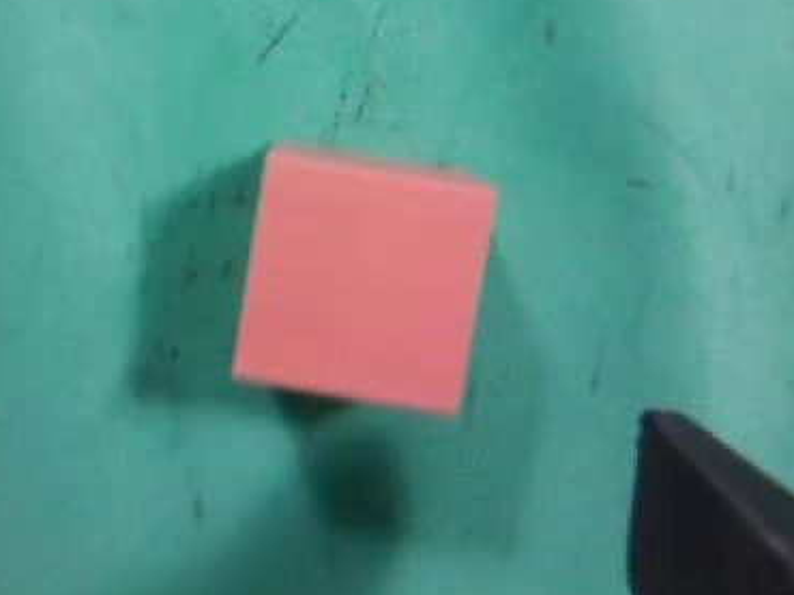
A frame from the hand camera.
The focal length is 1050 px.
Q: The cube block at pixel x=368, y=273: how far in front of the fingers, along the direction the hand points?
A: approx. 2.2 centimetres
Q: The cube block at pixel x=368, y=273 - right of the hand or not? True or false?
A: true
